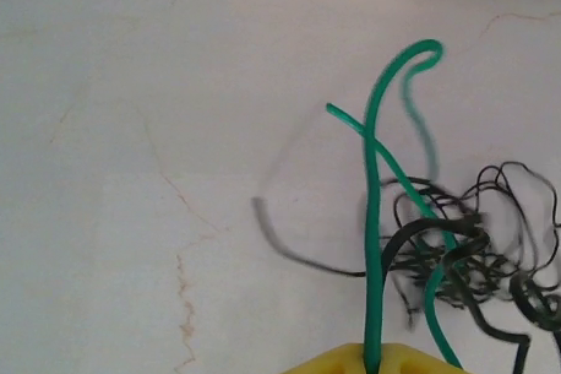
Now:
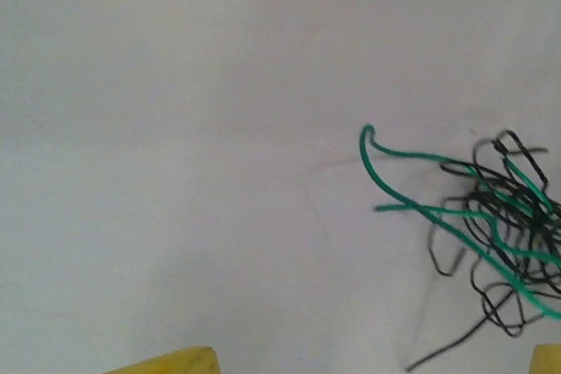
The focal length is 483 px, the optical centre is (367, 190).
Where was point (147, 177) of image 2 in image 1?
[323, 158]
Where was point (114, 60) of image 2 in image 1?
[305, 68]
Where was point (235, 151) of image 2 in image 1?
[389, 145]
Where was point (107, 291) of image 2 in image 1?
[288, 242]
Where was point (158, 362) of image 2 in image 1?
on the gripper
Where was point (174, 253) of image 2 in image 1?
[339, 219]
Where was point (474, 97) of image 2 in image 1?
out of view
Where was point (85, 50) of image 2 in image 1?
[285, 60]
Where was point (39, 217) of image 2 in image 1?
[246, 180]
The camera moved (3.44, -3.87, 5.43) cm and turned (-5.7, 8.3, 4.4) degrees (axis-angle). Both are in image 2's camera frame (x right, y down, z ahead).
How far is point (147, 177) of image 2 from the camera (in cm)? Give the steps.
Same point in image 1: (323, 158)
Lens distortion: small
Without the rotation = (323, 158) rotated by (5.7, -8.3, -4.4) degrees = (246, 114)
Disparity in x = 246 - 147 = 99 px
Pixels from centre = 246 - 367 = -121 px
Depth = (focal length * move right - pixels from centre * move ahead) / disparity = (483 * 3.44 - (-121) * 5.43) / 99 = (1661.52 - (-657.03)) / 99 = 2318.55 / 99 = 23.4 cm
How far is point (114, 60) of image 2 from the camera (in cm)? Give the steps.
Same point in image 1: (305, 68)
Lens distortion: small
Without the rotation = (305, 68) rotated by (5.7, -8.3, -4.4) degrees = (217, 19)
Disparity in x = 217 - 114 = 103 px
Pixels from centre = 217 - 367 = -150 px
Depth = (focal length * move right - pixels from centre * move ahead) / disparity = (483 * 3.44 - (-150) * 5.43) / 103 = (1661.52 - (-814.5)) / 103 = 2476.02 / 103 = 24.0 cm
